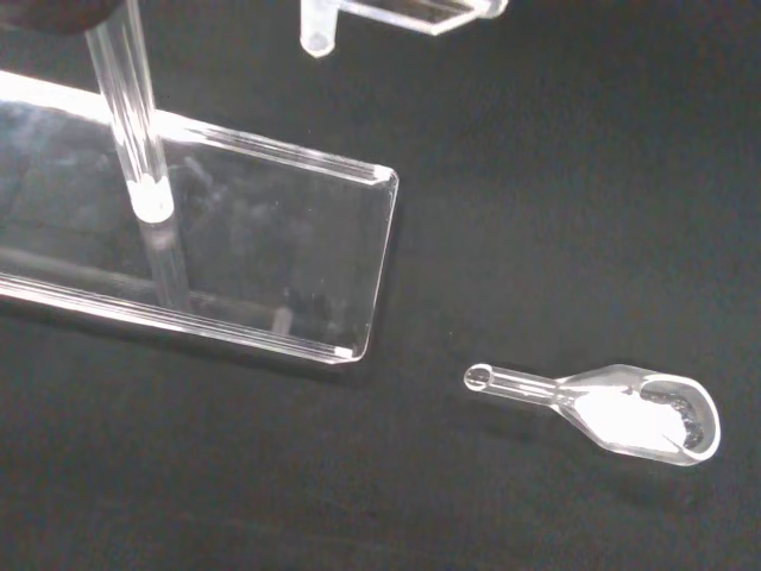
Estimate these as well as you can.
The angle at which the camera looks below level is 64 deg.
